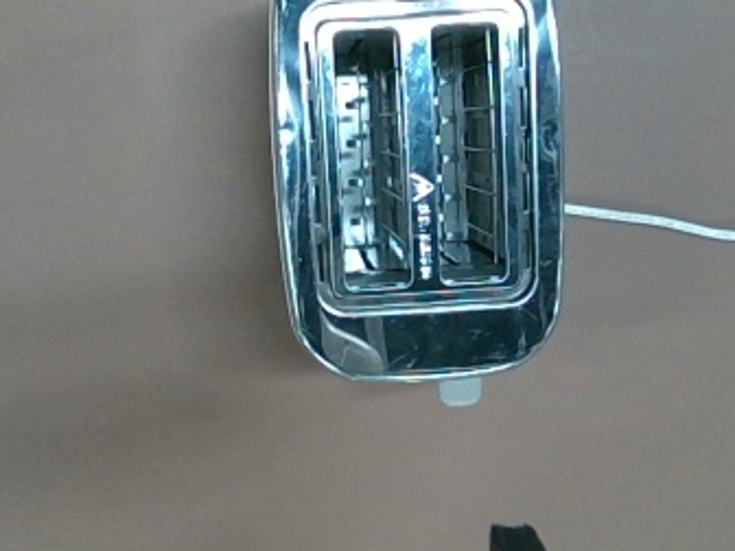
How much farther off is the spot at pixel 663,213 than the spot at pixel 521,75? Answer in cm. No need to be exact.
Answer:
20 centimeters.
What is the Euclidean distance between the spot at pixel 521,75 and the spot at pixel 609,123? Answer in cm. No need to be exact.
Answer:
21 centimeters.
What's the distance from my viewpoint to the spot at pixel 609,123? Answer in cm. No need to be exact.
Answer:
64 centimeters.
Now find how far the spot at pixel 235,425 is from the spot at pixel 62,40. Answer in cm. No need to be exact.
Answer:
32 centimeters.
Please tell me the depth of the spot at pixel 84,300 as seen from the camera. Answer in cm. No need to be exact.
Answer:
64 centimeters.
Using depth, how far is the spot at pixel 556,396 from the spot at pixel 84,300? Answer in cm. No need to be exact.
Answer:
37 centimeters.
